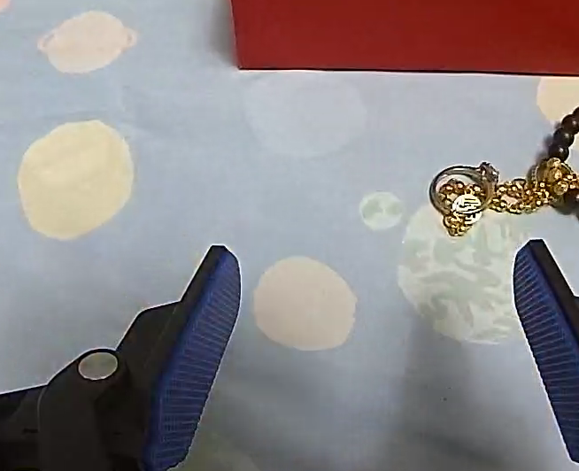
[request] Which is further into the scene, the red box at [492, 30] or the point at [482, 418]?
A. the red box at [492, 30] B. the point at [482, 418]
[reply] A. the red box at [492, 30]
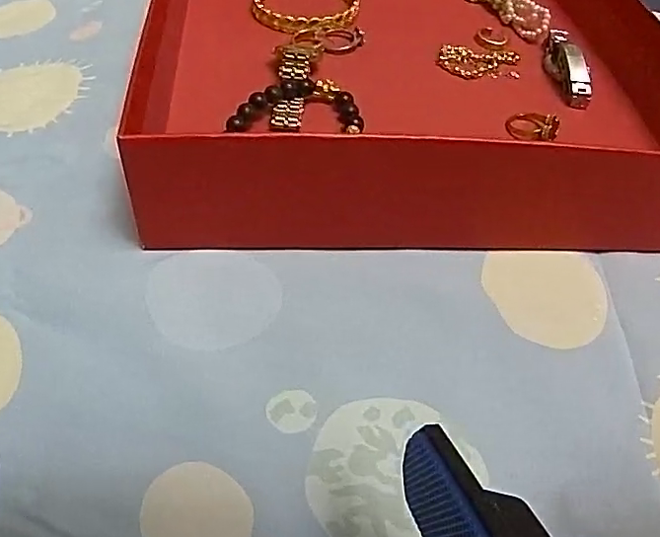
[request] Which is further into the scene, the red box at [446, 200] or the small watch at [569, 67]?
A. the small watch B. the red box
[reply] A. the small watch
